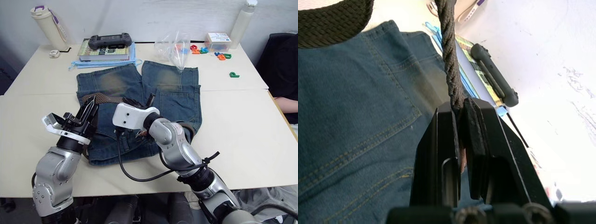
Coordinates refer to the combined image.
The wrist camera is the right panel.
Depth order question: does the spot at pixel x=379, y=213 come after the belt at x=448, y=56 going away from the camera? yes
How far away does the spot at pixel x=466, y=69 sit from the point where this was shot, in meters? 0.525m
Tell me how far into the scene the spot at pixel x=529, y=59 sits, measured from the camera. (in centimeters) 59.9cm
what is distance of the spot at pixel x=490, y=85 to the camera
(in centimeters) 54.3cm
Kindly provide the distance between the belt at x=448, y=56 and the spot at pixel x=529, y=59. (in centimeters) 60.4cm
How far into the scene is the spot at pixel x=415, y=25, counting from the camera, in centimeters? 49.3cm
